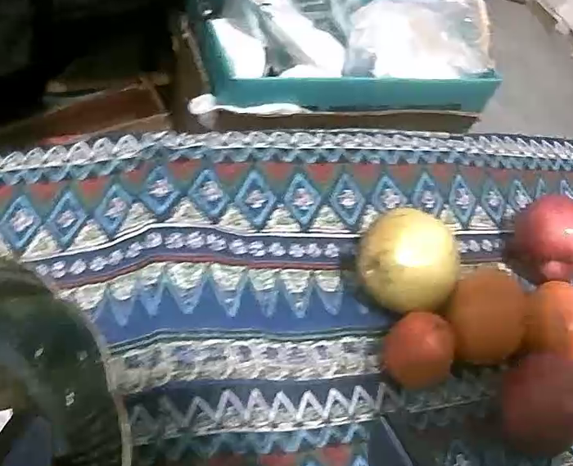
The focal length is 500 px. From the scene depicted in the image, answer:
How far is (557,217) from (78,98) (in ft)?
2.348

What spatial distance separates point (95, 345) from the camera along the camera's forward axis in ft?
0.772

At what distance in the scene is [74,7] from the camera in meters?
0.534

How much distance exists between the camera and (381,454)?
0.102 m

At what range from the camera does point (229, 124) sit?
0.515 metres

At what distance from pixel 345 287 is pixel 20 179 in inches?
9.72

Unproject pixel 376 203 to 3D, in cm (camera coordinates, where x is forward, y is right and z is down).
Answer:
(39.0, 7.1, -2.4)

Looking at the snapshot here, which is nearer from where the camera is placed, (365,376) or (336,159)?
(365,376)

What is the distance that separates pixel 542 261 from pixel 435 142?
0.448 ft

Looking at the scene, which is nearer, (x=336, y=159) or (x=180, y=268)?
(x=180, y=268)

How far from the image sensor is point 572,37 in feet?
5.091

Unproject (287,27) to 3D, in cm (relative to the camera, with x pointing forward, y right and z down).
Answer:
(53.3, 0.7, -23.1)

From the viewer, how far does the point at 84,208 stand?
335 mm

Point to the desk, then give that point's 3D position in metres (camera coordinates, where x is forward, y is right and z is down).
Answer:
(259,255), at (0.335, -0.018, 0.015)

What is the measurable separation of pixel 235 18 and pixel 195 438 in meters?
0.481

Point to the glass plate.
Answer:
(60,310)

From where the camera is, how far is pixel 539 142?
46.8 cm

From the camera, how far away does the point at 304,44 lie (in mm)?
539

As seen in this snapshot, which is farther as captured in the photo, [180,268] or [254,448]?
[180,268]
